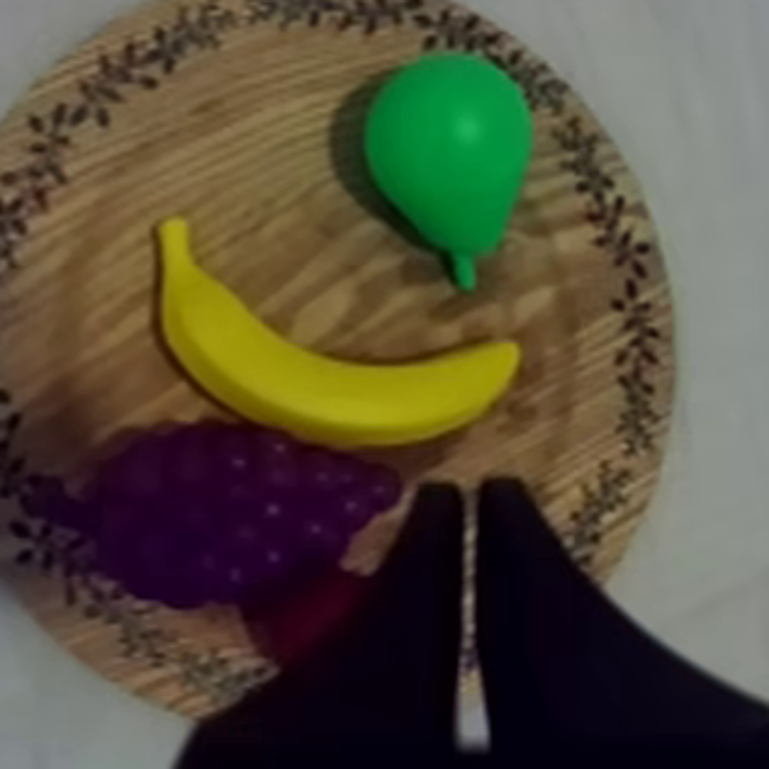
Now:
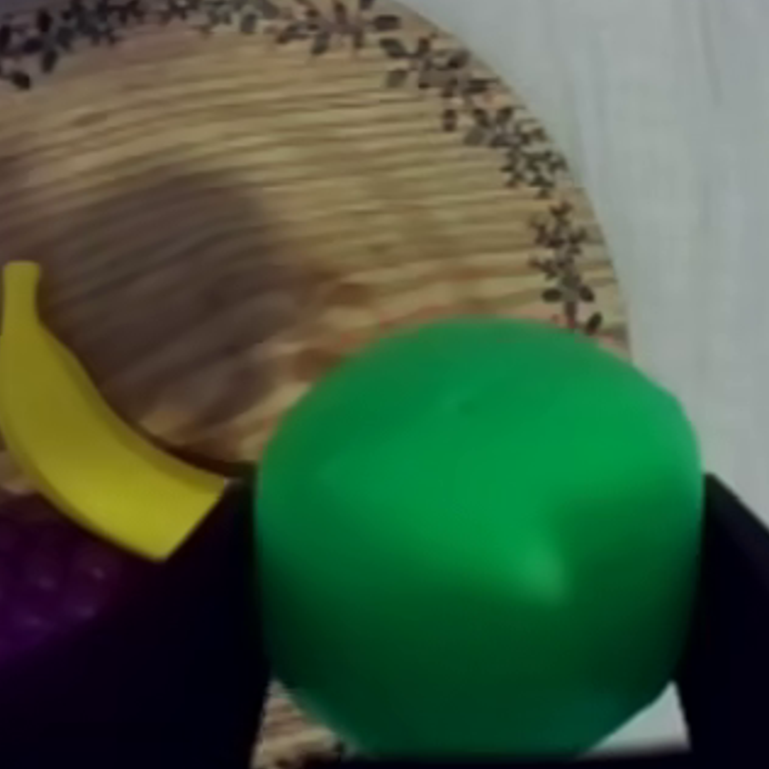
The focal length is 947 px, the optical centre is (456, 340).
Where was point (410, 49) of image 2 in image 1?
[435, 20]
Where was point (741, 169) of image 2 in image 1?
[701, 76]
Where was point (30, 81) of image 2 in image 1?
[156, 82]
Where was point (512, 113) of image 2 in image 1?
[520, 55]
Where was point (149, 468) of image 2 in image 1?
[313, 355]
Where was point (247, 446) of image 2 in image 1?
[377, 344]
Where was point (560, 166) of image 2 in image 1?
[565, 89]
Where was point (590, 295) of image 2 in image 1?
[611, 183]
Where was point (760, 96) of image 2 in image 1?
[701, 19]
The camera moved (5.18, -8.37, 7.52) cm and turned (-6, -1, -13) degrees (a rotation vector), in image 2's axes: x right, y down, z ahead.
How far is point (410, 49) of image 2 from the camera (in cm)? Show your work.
Same point in image 1: (435, 20)
Lens distortion: too large to triangulate
Estimated depth ≈ 32.2 cm
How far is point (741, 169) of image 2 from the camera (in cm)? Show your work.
Same point in image 1: (701, 76)
Lens distortion: too large to triangulate
Estimated depth ≈ 39.0 cm
